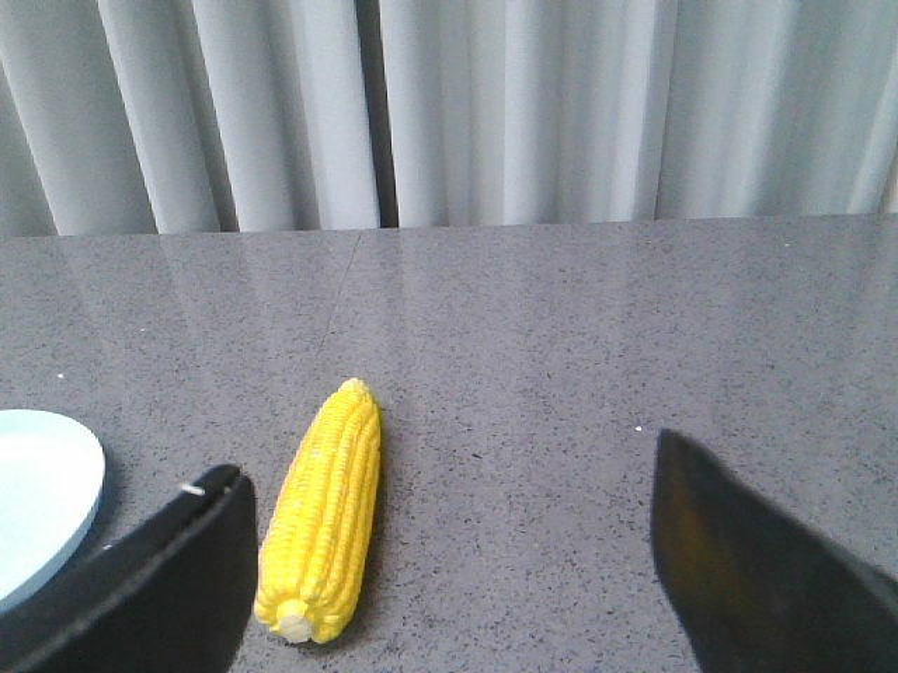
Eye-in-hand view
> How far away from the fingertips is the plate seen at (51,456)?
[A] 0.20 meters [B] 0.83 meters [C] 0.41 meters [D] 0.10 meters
C
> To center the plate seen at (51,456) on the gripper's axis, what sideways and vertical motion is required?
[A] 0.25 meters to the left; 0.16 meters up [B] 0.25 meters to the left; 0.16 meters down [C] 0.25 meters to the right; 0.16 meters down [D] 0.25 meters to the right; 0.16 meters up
B
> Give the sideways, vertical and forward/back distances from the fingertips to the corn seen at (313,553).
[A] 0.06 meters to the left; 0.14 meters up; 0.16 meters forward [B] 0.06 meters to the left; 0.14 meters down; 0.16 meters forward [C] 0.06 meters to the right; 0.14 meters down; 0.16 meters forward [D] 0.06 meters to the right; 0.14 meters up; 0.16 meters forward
B
